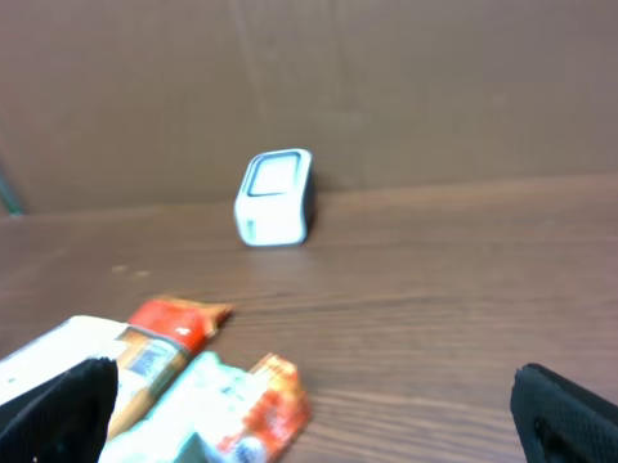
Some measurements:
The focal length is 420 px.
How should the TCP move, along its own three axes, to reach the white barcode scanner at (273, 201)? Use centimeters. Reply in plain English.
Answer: The fingertips will meet the white barcode scanner at (273, 201) after a gripper-frame move of 5.5 cm left, 11.6 cm down and 42.7 cm forward.
